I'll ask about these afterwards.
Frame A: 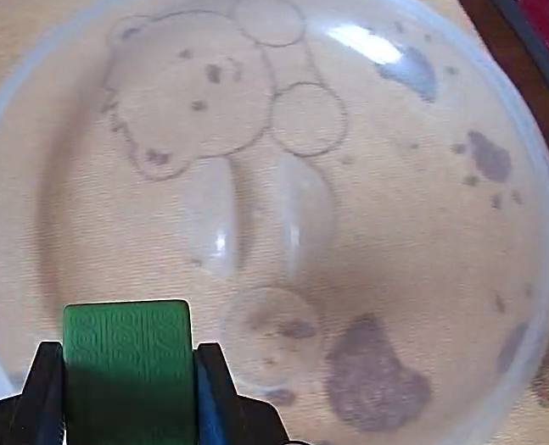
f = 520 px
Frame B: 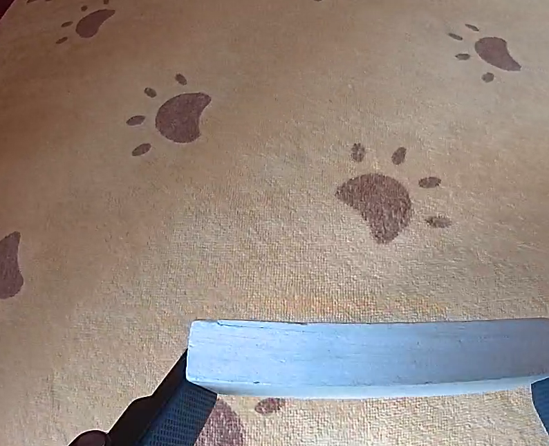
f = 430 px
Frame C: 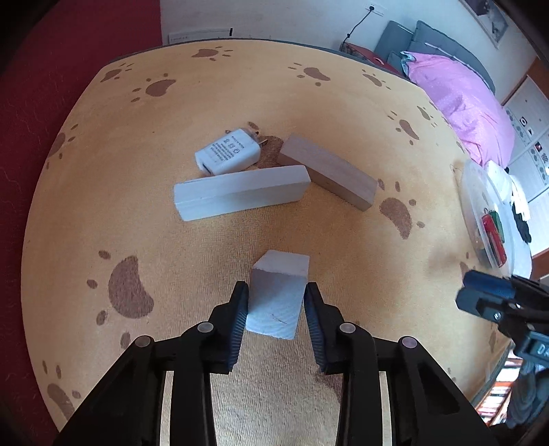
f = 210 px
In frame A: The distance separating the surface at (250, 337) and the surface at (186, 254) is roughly 1.6 inches.
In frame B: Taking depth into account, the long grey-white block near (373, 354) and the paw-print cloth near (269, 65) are 9.8 inches apart.
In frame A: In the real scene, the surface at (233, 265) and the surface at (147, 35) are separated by 4.9 inches, point to point.
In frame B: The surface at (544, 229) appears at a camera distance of 8.7 inches.
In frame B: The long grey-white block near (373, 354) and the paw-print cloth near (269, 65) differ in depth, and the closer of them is the long grey-white block.
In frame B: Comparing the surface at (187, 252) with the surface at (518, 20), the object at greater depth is the surface at (518, 20).
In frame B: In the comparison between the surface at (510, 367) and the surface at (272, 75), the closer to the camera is the surface at (510, 367).
